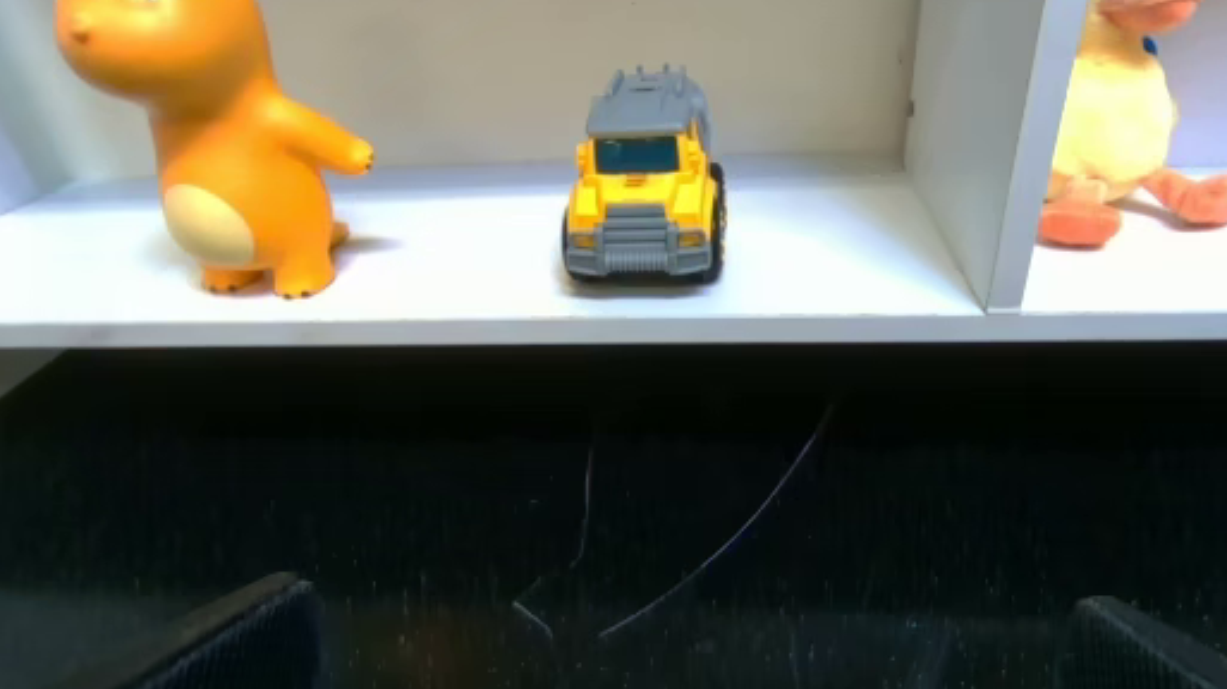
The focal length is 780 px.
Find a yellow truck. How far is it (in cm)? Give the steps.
Position in the image: (646, 218)
Opposite edges: (644, 72), (644, 276)
Apparent span = 276 - 72 = 204 px
Real span ~ 8.0 cm
Depth = focal length * real span / apparent span = 780 * 8.0 / 204 = 30.6 cm
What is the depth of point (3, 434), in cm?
43.1
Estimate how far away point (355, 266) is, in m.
0.358
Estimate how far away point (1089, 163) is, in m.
0.324
